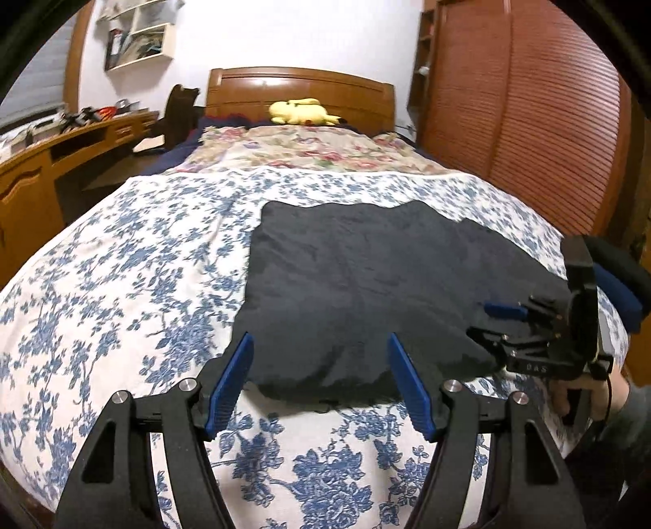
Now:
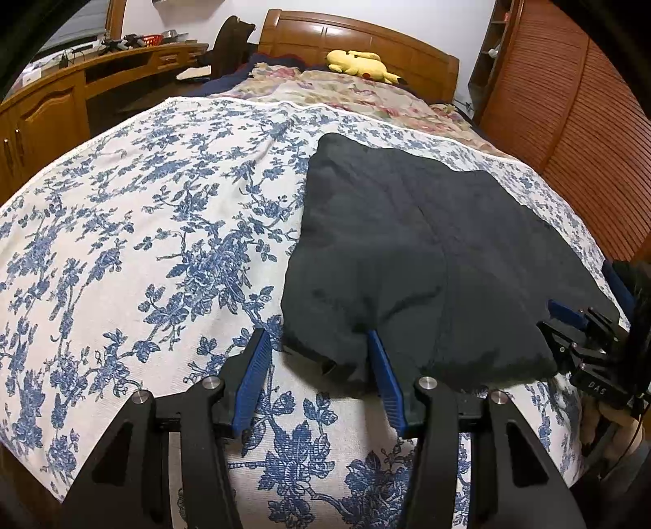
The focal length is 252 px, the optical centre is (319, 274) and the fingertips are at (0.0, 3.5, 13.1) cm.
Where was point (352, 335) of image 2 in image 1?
[279, 373]
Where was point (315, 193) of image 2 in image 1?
[253, 266]
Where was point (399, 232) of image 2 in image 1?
[314, 288]
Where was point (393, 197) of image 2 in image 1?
[317, 256]
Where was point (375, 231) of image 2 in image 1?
[296, 292]
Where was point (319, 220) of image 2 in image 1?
[254, 293]
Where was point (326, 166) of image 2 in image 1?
[261, 240]
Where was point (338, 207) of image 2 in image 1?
[270, 276]
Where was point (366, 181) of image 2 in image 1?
[295, 246]
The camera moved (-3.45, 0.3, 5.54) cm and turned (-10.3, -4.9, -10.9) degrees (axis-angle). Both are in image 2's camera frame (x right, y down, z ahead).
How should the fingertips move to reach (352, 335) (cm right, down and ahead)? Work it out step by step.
Same point in image 1: (279, 373)
Lens distortion: too large to triangulate
Depth by eye ≈ 11.0 cm
Right of the camera = (x − centre x) × depth ÷ focal length = (352 − 319) × 11.0 ÷ 252 = 1.4 cm
Down from the camera = (y − centre y) × depth ÷ focal length = (335 − 274) × 11.0 ÷ 252 = 2.7 cm
From the fingertips = (right, down, depth) − fingertips = (1.4, 2.7, 11.0) − (0.0, 3.5, 13.1) = (1.4, -0.8, -2.1) cm
Between the fingers? maybe
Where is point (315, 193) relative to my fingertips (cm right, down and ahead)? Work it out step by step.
Same point in image 1: (253, 266)
Lens distortion: small
Without the rotation = (253, 266) rotated by (10.3, 4.9, 10.9) degrees = (281, 210)
Parallax in x = 281 − 315 = -34 px
Pixels from centre = 281 − 319 = -38 px
Depth = (focal length × move right − pixels from centre × move ahead) ÷ parallax = (252 × (-3.45) − (-38) × 5.54) ÷ (-34) = (-869.4 − (-210.52)) ÷ (-34) = -658.88 ÷ (-34) = 19.4 cm
Right of the camera ≈ -0.3 cm
Down from the camera ≈ -6.5 cm
From the fingertips = (right, down, depth) − fingertips = (-0.3, -6.5, 19.4) − (0.0, 3.5, 13.1) = (-0.3, -10.0, 6.3) cm
Between the fingers? no
